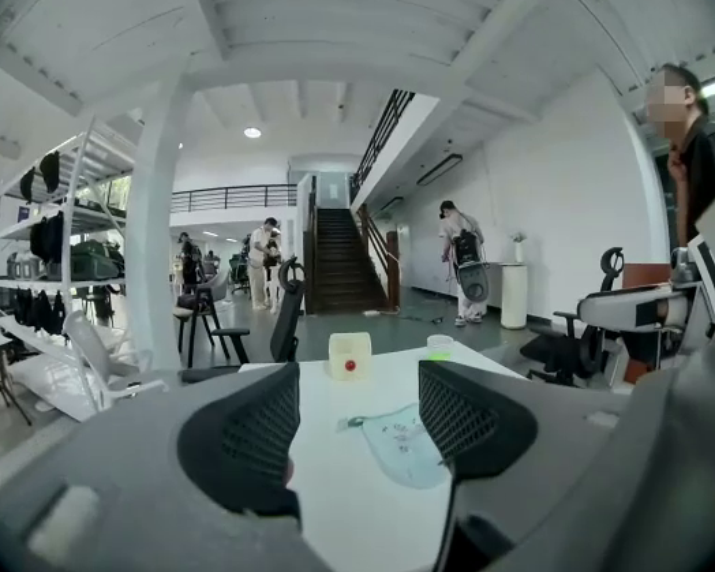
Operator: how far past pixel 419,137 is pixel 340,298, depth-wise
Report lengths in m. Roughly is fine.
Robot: 1.6 meters
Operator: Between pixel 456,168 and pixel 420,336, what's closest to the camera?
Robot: pixel 420,336
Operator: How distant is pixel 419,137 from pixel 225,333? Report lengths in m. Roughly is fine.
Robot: 2.9 meters
